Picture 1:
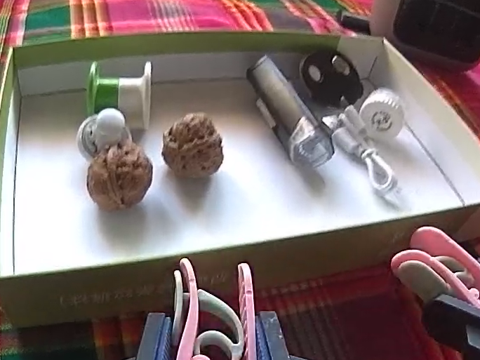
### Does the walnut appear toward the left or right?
left

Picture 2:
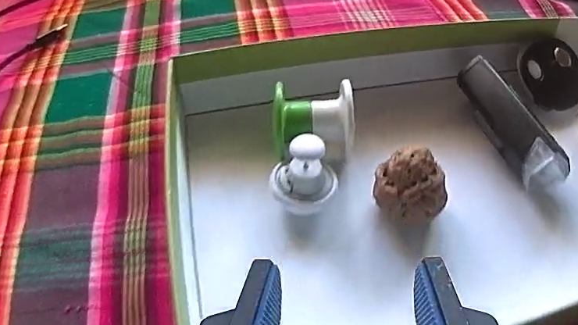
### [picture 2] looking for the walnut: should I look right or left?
right

